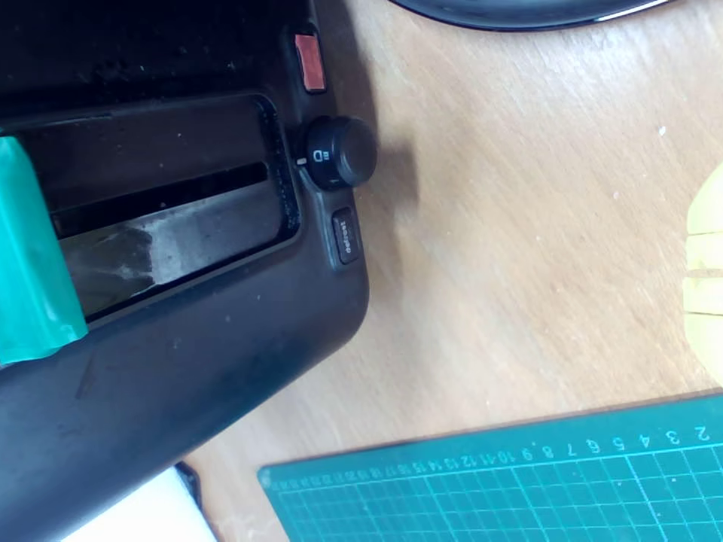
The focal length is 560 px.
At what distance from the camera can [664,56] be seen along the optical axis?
238 mm

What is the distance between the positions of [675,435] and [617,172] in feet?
0.424

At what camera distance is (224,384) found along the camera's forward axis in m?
0.244

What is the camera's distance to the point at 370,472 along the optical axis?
1.365 ft

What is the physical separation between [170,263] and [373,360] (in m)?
0.198

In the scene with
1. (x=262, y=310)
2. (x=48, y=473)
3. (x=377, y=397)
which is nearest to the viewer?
(x=48, y=473)

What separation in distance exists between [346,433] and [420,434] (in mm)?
71

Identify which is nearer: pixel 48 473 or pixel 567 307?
pixel 48 473

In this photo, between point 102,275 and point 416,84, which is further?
point 416,84

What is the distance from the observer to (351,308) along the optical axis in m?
0.324

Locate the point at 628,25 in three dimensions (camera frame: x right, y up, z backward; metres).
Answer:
(0.115, 0.106, -0.243)

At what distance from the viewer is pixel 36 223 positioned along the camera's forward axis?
6.51 inches

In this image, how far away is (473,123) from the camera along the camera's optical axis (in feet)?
0.977

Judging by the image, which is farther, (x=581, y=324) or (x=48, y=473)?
(x=581, y=324)

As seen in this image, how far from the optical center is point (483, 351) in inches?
13.18

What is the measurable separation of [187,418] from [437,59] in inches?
8.52

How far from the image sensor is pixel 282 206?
278mm

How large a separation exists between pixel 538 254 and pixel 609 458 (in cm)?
11.3

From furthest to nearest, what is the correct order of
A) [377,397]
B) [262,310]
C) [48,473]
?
1. [377,397]
2. [262,310]
3. [48,473]

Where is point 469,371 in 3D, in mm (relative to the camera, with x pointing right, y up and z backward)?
(67, -63, -344)

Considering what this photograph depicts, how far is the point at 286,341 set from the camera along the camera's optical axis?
0.909 feet

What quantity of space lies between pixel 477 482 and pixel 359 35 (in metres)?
0.280

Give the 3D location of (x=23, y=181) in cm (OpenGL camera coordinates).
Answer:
(-9.6, 2.5, -16.3)
